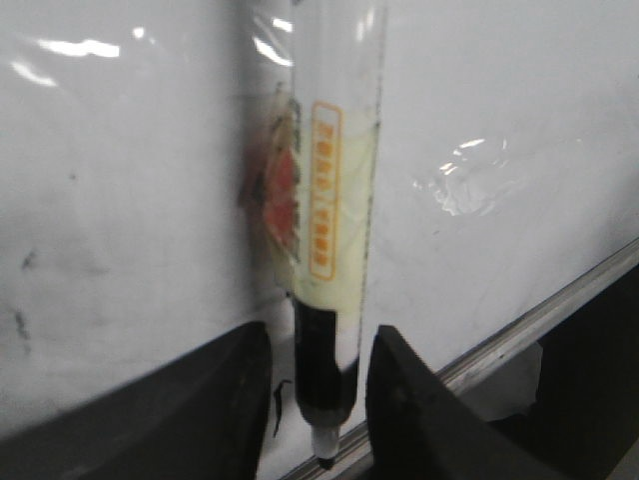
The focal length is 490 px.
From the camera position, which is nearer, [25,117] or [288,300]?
[25,117]

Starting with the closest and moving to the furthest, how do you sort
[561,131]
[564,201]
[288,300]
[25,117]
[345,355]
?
[25,117] < [345,355] < [288,300] < [561,131] < [564,201]

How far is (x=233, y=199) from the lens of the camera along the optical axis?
0.347ft

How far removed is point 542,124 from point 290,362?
123 millimetres

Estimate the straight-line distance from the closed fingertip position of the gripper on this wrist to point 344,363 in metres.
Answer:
0.018

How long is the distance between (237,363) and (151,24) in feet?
0.200

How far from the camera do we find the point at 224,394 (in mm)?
81

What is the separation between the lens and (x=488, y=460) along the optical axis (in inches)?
2.59

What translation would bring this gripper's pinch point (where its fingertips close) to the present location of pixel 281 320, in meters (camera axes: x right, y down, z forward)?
(-0.010, -0.006, 0.014)

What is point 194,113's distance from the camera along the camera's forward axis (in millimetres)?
93

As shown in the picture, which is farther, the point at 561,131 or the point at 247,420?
the point at 561,131

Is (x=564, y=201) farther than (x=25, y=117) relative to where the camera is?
Yes

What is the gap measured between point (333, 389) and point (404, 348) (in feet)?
0.056

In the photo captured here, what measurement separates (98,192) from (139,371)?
43 mm

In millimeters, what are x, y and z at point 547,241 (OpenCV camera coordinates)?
(102, 10, 222)

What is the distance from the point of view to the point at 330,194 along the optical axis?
85 millimetres

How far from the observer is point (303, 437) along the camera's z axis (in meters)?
0.159

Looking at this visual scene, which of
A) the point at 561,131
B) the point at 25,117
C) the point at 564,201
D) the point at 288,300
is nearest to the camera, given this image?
the point at 25,117

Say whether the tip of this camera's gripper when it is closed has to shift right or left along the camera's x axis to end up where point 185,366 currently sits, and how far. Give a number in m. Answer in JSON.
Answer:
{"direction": "left", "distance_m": 0.031}

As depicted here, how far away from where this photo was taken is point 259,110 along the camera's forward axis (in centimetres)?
10.2

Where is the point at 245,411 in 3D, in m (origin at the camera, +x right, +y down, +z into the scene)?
(-0.013, 0.032, 0.083)

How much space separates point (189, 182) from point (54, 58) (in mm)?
32

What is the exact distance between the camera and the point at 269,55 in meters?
0.099

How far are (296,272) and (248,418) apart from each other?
27 mm

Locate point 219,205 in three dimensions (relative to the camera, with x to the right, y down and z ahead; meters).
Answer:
(-0.021, -0.003, 0.104)

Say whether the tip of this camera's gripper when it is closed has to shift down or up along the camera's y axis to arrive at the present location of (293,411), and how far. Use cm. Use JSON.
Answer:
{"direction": "down", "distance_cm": 2.5}

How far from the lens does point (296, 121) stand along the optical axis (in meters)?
0.083
